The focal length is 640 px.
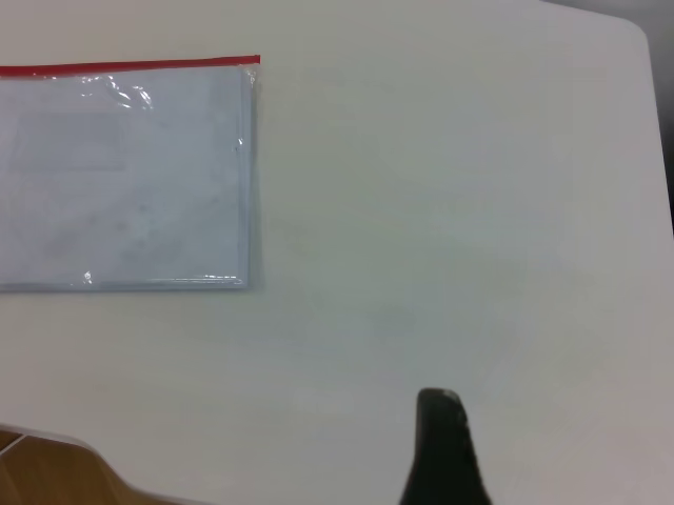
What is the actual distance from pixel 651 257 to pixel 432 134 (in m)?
0.22

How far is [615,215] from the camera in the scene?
0.58 meters

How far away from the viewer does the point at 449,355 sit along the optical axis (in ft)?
1.63

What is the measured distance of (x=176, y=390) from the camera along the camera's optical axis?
46.4cm

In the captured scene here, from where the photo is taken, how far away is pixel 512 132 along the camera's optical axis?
61.5cm

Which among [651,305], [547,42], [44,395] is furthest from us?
[547,42]

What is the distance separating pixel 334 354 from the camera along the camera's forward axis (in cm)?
48.9

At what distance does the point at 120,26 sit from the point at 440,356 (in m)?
0.44

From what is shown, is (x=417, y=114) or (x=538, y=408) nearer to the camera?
(x=538, y=408)

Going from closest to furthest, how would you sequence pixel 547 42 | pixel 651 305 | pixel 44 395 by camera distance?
pixel 44 395 → pixel 651 305 → pixel 547 42

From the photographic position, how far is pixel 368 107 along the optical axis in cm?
61.3

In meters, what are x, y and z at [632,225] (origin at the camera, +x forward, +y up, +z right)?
(0.575, 0.029, 0.268)

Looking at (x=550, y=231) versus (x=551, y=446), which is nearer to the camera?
(x=551, y=446)

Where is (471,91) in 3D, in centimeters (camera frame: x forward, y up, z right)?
(63.6, 16.5, 13.8)

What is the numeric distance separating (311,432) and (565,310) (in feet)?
0.76

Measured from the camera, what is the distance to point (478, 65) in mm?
655

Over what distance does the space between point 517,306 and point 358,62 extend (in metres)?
0.29

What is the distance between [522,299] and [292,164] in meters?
0.23

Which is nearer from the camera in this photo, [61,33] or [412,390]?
[412,390]

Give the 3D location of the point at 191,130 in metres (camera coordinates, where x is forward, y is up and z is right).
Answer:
(0.578, 0.114, -0.126)

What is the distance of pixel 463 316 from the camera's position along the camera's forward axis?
515mm

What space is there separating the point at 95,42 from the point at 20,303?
0.28m

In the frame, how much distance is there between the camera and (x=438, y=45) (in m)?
0.66
